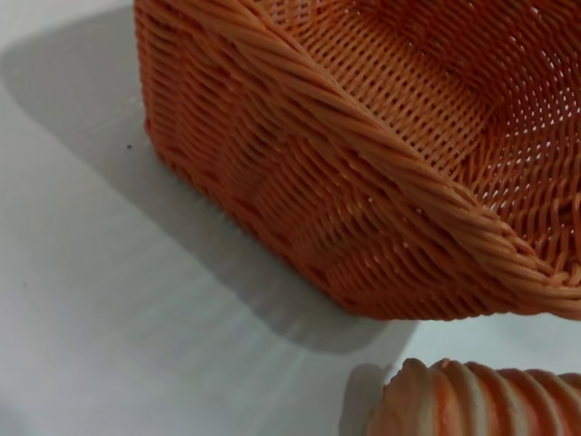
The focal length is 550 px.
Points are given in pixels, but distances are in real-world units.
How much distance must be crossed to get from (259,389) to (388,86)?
0.664 feet

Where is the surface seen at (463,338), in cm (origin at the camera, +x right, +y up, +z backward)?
(8.1, -5.4, -25.3)

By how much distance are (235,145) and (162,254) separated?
0.175ft

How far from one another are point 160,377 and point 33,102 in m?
0.126

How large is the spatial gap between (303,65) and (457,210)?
5.6cm

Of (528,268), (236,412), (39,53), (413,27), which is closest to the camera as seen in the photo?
(528,268)

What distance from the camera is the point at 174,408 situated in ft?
0.590

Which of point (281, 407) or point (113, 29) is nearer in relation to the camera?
point (281, 407)

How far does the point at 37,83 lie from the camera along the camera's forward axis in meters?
0.235

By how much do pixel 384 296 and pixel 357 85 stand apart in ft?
0.519

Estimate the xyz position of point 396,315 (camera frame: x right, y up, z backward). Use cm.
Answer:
(4.0, -3.4, -19.9)

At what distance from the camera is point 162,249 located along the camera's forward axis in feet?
0.698

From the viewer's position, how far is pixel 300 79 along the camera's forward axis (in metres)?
0.149

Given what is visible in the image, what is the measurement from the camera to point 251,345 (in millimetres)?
205

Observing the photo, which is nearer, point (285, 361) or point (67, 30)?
point (285, 361)

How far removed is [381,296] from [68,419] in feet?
0.351

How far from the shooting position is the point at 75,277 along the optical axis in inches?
7.54

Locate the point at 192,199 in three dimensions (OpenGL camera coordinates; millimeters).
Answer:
(-39, 9, -234)

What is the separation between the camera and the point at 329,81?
14.9cm

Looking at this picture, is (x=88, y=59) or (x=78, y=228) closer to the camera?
(x=78, y=228)

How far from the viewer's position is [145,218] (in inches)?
8.57

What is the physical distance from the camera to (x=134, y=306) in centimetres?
19.4

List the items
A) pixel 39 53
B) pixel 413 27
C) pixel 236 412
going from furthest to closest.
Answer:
pixel 413 27 → pixel 39 53 → pixel 236 412
